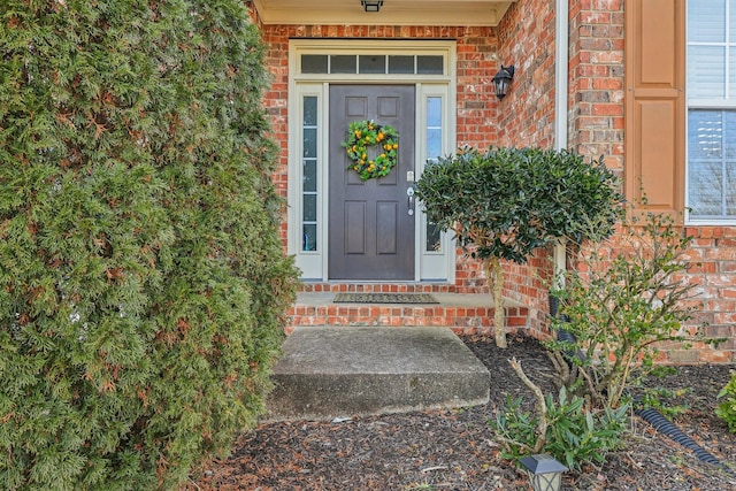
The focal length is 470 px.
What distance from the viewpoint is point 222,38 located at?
1.54 metres

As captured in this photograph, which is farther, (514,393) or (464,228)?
(464,228)

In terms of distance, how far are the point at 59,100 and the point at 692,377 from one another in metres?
3.20

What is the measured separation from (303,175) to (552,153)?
2.55 meters

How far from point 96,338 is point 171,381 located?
26 centimetres

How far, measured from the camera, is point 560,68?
308 cm

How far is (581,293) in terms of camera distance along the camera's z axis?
2.03 m

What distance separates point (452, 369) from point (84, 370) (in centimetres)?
156

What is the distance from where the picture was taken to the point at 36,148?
39.8 inches

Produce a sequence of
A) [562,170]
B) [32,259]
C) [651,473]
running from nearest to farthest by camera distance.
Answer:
1. [32,259]
2. [651,473]
3. [562,170]

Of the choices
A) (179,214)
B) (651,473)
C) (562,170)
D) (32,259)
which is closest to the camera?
(32,259)

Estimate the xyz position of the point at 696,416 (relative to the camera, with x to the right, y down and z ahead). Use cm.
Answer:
(150, 78, 214)

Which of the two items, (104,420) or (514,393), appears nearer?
(104,420)

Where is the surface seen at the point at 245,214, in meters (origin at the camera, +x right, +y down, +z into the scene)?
(-0.40, -0.10, 1.53)

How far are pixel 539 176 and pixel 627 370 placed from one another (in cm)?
121

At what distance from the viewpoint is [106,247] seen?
109cm

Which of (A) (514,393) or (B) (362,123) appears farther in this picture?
(B) (362,123)

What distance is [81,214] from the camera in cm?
103

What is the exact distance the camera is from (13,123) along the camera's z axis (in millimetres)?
1008

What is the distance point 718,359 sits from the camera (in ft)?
9.71

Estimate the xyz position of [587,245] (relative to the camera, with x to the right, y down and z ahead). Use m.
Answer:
(1.36, 0.00, 2.92)

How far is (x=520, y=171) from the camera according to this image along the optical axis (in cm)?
270

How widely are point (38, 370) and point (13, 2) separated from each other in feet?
2.61
